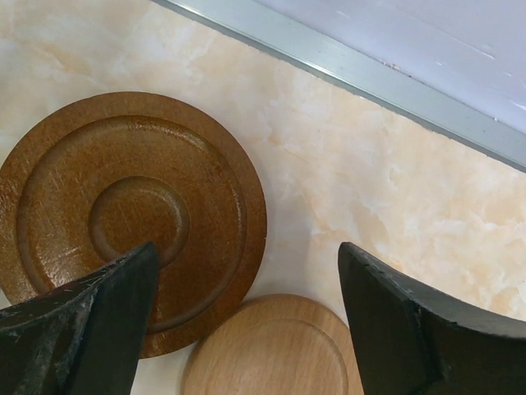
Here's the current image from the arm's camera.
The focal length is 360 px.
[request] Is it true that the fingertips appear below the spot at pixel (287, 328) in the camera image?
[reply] no
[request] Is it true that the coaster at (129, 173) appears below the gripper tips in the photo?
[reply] no
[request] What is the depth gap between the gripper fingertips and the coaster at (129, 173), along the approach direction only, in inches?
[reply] 1.0
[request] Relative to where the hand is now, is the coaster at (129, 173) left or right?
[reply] left
